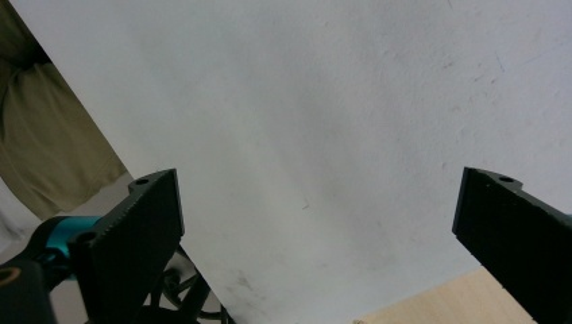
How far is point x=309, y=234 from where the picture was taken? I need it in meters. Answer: about 0.216 m
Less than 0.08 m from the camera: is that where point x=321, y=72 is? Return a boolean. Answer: false
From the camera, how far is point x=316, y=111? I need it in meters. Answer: about 0.194 m
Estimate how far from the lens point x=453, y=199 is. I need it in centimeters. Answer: about 20.3 cm
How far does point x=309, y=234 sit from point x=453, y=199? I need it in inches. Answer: about 4.1 in
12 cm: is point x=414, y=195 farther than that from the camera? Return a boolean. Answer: true
